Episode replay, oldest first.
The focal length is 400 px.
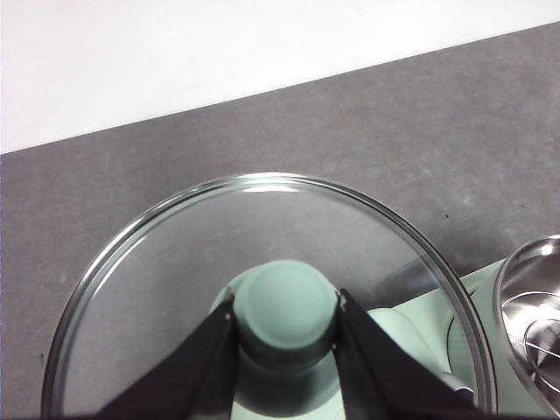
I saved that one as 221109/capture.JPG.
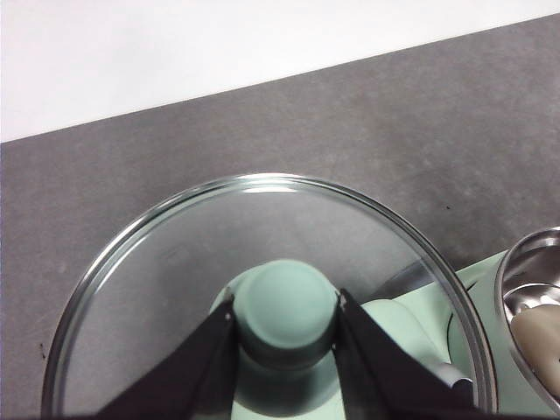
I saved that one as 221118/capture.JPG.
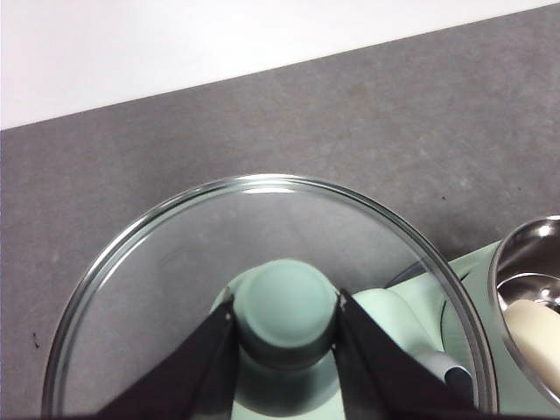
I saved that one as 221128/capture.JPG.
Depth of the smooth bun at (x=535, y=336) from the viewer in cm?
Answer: 27.3 cm
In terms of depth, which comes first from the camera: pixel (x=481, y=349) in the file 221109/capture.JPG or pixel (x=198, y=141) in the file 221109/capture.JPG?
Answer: pixel (x=481, y=349) in the file 221109/capture.JPG
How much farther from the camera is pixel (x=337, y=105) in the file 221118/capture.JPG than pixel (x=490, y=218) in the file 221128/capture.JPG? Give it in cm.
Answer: 9.9 cm
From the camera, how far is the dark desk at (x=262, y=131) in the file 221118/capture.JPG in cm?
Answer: 53.4 cm
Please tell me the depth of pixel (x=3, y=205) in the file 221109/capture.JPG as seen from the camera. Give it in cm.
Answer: 45.2 cm
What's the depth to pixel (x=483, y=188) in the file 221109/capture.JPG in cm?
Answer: 51.5 cm
